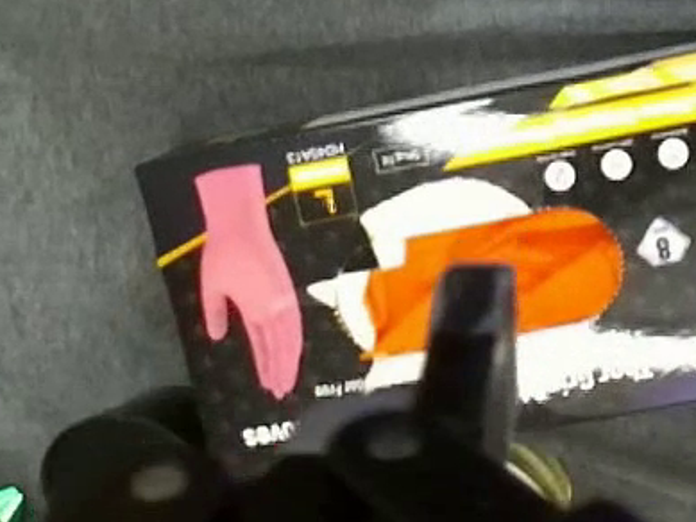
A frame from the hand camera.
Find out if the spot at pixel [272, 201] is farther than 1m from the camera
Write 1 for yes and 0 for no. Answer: 0
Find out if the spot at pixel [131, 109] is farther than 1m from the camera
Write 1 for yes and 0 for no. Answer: 0
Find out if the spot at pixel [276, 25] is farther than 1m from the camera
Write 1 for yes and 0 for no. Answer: 0
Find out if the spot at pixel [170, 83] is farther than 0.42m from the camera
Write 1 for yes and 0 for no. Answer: 1
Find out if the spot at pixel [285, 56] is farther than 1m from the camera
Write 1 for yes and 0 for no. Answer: 0
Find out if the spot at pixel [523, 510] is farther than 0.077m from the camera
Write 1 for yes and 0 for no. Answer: 1
